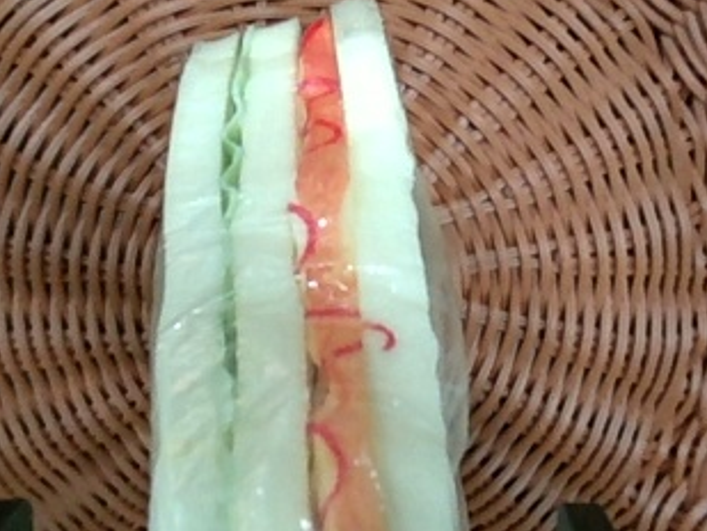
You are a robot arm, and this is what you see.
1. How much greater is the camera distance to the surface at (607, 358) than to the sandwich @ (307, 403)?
9.2 cm.
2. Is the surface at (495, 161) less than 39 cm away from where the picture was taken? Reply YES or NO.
YES.
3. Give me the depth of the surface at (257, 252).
15.8 cm.
